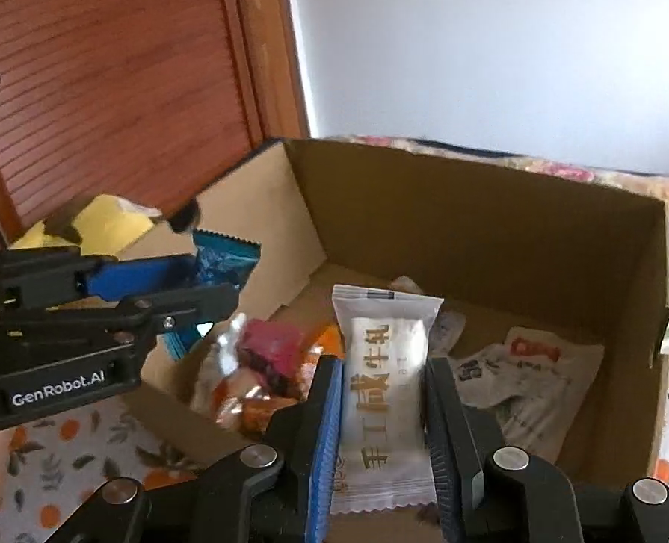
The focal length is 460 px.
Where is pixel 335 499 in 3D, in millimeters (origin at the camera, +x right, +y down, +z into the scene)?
(-1, 58, 108)

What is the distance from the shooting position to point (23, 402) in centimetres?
11.1

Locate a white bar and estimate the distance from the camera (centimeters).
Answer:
(383, 391), 11.7 centimeters

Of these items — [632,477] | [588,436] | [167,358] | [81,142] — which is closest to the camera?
[632,477]

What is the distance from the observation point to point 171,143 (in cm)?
94.6

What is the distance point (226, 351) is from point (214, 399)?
0.03 meters

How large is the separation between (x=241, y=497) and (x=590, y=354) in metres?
0.29

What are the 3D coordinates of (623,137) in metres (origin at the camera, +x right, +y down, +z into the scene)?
(1.151, -0.534, 1.529)

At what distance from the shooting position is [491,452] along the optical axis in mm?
77

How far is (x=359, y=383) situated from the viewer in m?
0.12

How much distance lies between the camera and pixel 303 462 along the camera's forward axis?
81 mm

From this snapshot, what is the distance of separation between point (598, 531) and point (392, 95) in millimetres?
2113

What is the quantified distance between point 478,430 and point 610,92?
186.3 cm

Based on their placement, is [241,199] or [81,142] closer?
[241,199]

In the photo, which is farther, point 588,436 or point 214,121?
point 214,121

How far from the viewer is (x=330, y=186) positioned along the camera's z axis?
376mm

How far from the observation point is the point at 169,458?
0.29 metres

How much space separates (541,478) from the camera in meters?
0.07
